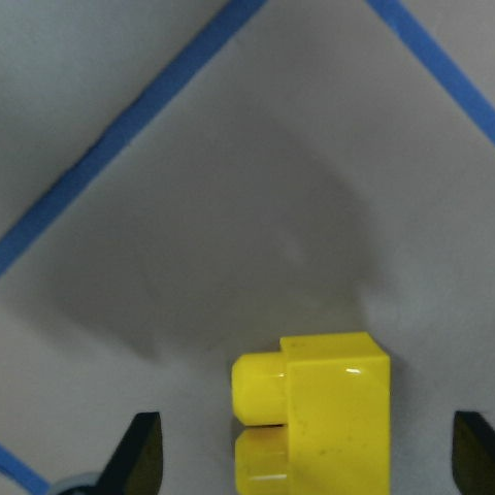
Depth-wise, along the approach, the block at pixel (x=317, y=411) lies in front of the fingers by 1.5 cm.
